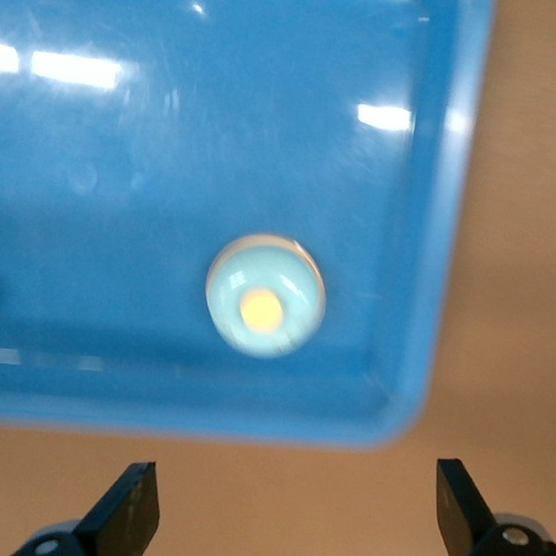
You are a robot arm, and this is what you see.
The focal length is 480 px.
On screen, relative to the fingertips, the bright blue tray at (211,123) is higher.
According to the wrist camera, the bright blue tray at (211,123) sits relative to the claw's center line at 14.1 centimetres up.
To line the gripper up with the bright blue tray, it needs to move 5.0 centimetres left.
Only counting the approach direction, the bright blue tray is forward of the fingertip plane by 10.5 centimetres.
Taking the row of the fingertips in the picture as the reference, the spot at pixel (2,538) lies below it.
